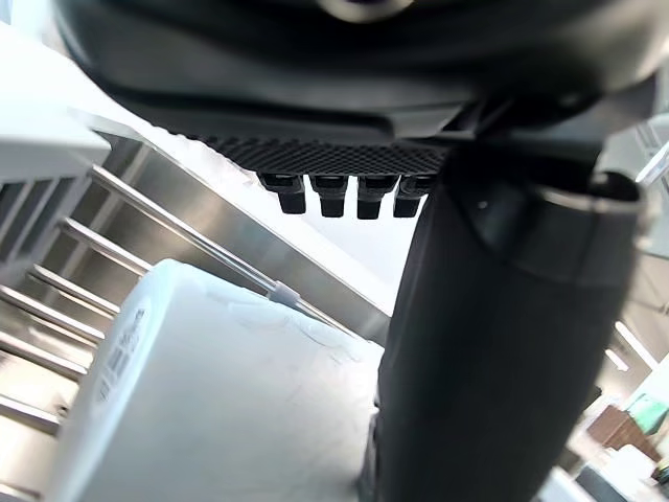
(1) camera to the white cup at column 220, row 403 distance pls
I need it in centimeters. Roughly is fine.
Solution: Approximately 8 centimeters.
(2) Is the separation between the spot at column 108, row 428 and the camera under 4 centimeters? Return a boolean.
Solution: False
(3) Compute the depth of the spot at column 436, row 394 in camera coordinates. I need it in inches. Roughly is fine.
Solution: Approximately 2 inches.
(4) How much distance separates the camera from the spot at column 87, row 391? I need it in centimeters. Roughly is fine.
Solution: Approximately 9 centimeters.
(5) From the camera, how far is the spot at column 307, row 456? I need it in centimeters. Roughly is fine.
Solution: Approximately 8 centimeters.
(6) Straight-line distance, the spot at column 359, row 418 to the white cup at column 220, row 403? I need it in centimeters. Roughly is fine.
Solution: Approximately 4 centimeters.
